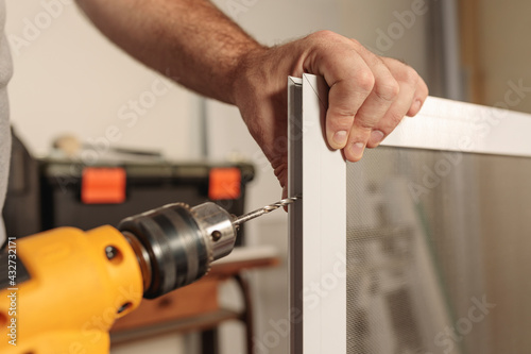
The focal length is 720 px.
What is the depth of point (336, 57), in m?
0.415
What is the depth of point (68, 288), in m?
0.348
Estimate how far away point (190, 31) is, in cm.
57.7
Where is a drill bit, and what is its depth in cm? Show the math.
Pixel: (263, 211)
Opposite edges: (233, 223), (300, 197)
Size in pixels = √((300 - 233)² + (223 - 197)²) = 72 px
Real size ≈ 3.9 cm
Depth = focal length × real size / size in pixels = 720 × 3.9 / 72 = 39.0 cm
